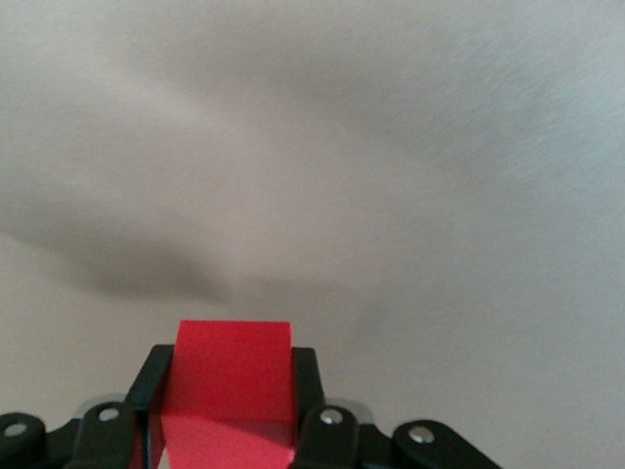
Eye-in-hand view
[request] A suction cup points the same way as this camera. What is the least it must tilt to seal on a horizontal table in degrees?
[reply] 28
